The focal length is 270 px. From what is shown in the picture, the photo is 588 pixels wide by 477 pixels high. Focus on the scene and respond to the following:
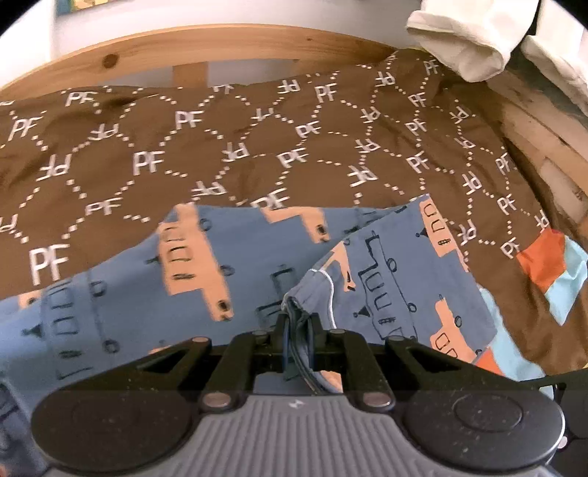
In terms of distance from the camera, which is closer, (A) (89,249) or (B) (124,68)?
(A) (89,249)

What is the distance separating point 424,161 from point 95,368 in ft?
1.253

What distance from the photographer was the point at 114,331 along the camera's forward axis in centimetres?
13.8

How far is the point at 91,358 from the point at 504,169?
1.633ft

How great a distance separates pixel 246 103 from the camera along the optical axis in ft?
1.007

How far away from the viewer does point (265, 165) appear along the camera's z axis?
26.5 centimetres

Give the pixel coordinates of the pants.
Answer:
(468,36)

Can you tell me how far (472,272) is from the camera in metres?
0.258

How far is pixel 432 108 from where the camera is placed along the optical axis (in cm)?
34.3

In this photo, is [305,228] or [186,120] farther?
[186,120]

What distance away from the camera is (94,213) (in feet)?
0.563

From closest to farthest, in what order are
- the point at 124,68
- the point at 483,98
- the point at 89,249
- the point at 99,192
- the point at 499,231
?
the point at 89,249, the point at 99,192, the point at 124,68, the point at 499,231, the point at 483,98

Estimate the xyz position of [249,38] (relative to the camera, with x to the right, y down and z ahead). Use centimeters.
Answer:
(-6.5, -29.3, 28.0)

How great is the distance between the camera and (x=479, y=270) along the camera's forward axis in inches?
10.18

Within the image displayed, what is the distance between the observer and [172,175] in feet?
0.772

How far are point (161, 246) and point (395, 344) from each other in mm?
162

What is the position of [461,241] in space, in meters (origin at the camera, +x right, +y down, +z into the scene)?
(0.187, -0.015, 0.271)

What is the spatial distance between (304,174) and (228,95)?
0.160 metres
